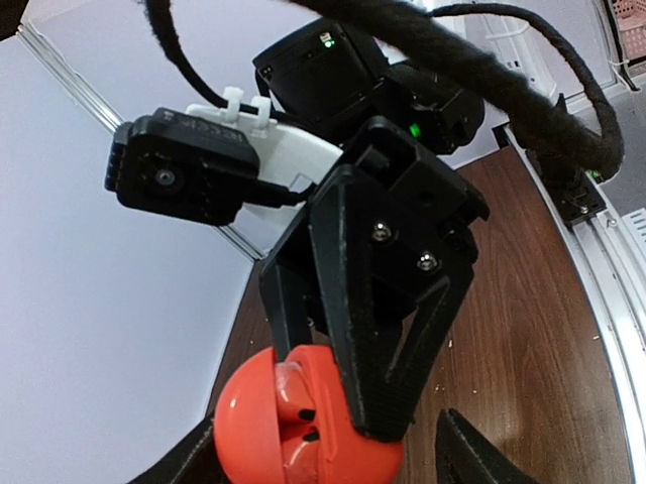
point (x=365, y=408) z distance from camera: 0.078 m
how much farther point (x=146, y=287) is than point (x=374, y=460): 0.592 m
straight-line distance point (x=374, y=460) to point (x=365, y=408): 0.014 m
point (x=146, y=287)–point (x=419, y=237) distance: 0.705 m
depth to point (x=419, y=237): 0.118 m
